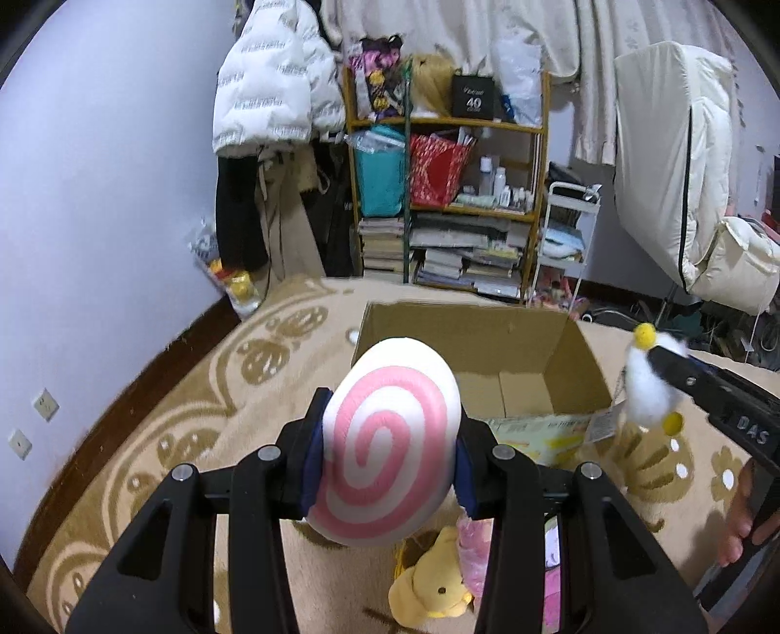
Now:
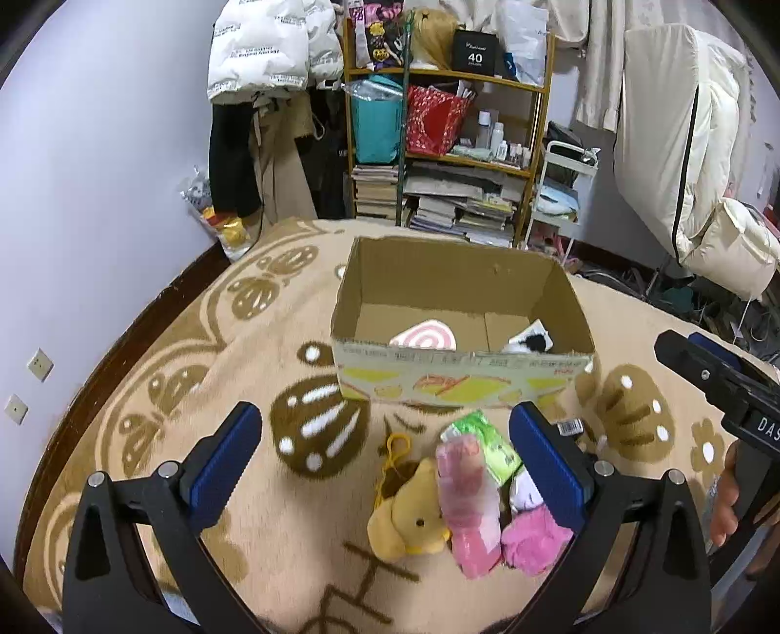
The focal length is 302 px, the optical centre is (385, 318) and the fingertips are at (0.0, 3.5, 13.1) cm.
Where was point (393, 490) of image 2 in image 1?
[414, 559]
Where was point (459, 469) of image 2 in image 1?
[480, 538]
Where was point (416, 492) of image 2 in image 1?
[437, 560]
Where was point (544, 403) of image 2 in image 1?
[562, 460]
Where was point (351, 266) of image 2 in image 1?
[364, 333]
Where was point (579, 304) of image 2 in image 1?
[594, 358]
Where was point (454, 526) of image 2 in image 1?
[475, 591]
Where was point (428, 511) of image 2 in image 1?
[449, 578]
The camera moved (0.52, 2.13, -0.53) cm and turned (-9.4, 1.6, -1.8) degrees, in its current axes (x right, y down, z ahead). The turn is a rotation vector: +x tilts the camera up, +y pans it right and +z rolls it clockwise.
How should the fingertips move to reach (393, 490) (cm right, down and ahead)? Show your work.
Same point in image 1: (414, 559)
Lens distortion: too large to triangulate
Depth ≈ 22.9 cm
Right of the camera ≈ 0.7 cm
Down from the camera ≈ 14.8 cm
Offset = (right, down, depth) − fingertips = (0.7, 14.8, 22.9) − (0.0, 3.5, 13.1) = (0.7, 11.3, 9.8) cm
Between the fingers? no
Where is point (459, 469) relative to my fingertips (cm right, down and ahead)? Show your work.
Same point in image 1: (480, 538)
Lens distortion: too large to triangulate
Depth ≈ 20.8 cm
Right of the camera ≈ 5.7 cm
Down from the camera ≈ 11.7 cm
Offset = (right, down, depth) − fingertips = (5.7, 11.7, 20.8) − (0.0, 3.5, 13.1) = (5.7, 8.2, 7.7) cm
Between the fingers? no
